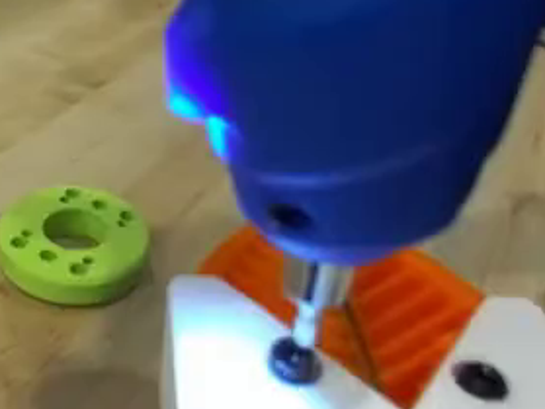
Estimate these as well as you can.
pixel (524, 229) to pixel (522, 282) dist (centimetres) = 6.5
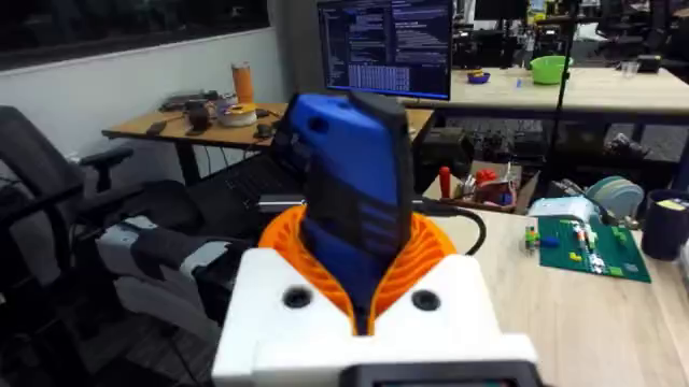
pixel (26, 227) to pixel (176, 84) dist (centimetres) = 118.3
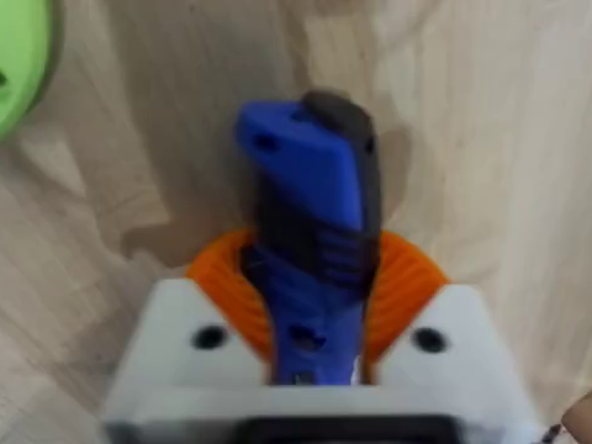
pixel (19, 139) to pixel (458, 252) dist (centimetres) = 19.8
